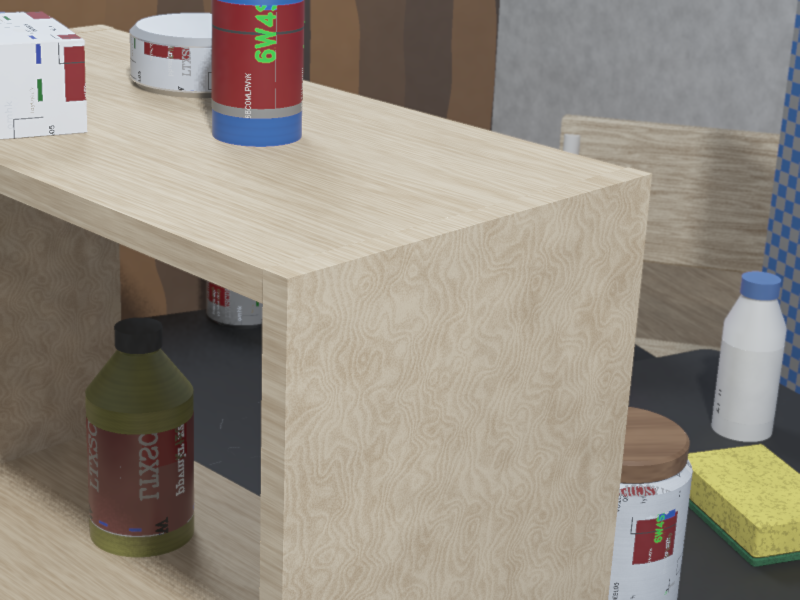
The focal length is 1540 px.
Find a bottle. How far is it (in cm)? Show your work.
Pixel: (140, 447)
Edges: (139, 317), (139, 556)
Size in the image = 556 − 317 = 239 px
Actual size ≈ 15.4 cm
Depth = focal length × actual size ÷ size in the image = 1540 × 15.4 ÷ 239 = 99.2 cm
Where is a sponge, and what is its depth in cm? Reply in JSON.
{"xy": [749, 502], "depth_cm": 105.8}
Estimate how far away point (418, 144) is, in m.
0.815
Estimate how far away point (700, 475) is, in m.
1.097
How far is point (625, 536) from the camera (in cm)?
90.4
